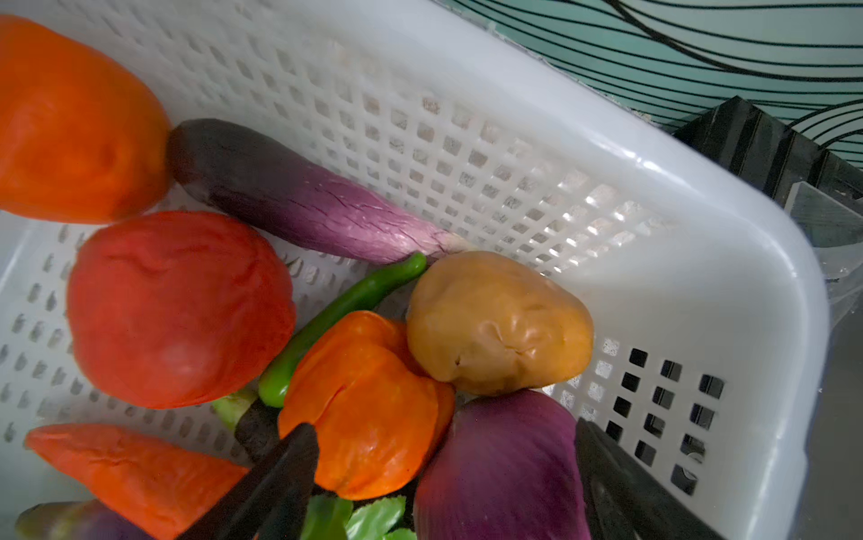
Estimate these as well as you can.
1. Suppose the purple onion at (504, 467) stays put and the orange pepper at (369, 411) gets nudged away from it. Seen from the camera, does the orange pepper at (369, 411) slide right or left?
Left.
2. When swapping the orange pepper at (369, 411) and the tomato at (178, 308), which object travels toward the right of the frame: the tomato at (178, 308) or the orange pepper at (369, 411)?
The tomato.
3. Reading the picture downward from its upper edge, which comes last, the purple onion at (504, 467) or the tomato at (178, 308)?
The purple onion.
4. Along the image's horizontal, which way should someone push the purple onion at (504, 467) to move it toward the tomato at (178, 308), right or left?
Left.
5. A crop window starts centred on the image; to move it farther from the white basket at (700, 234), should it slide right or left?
Left.
